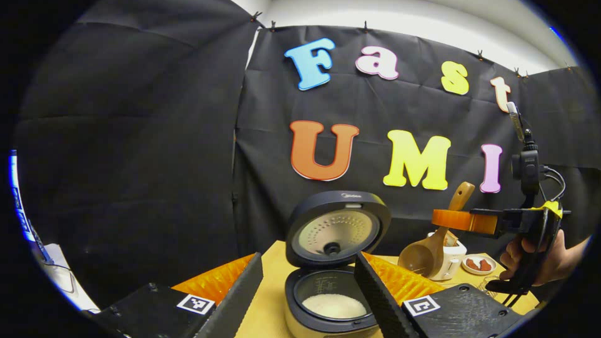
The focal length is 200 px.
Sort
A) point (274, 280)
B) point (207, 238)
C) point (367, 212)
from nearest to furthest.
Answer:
point (367, 212) < point (274, 280) < point (207, 238)

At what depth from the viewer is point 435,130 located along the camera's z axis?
31.28 inches

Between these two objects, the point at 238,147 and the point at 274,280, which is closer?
the point at 274,280

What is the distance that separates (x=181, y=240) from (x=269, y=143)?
64.1 centimetres

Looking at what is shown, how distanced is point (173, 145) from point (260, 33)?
0.89m

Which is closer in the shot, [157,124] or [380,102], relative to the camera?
[157,124]

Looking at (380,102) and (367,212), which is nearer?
(367,212)

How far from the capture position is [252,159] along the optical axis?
93.8 cm

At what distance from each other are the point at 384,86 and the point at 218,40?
832 mm

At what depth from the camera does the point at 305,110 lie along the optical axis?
0.92 meters

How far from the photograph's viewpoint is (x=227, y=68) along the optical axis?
78.1cm

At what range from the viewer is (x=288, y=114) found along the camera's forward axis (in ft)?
3.09

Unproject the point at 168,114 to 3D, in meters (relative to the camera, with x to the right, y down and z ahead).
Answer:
(-0.479, -0.221, 0.580)

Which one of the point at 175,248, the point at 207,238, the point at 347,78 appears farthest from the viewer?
the point at 347,78

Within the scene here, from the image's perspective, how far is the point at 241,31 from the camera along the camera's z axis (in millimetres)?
770

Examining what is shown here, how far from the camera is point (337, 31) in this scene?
0.85m

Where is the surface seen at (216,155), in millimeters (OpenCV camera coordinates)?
(-378, -67, 838)

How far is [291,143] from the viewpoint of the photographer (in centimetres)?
94.1

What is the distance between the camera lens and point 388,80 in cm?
82.9

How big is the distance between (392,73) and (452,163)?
0.60 m

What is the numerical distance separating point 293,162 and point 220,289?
33.62 inches

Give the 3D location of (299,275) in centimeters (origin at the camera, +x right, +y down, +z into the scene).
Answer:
(-0.7, 27.6, 39.5)

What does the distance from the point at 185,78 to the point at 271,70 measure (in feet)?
1.59
